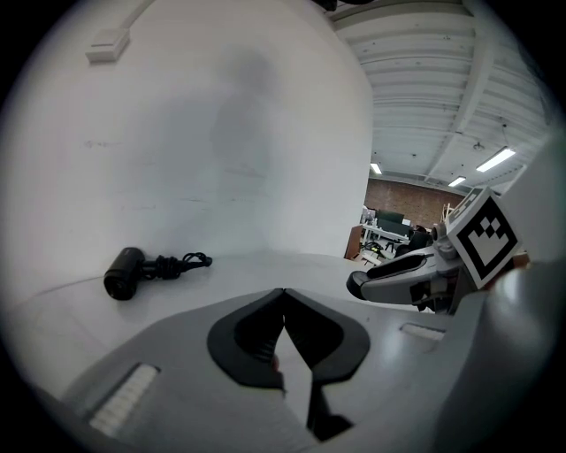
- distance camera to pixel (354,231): 1368 mm
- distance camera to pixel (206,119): 265 mm
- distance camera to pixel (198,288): 253 mm
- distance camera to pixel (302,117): 473 mm
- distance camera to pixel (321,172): 659 mm
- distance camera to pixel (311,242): 772 mm
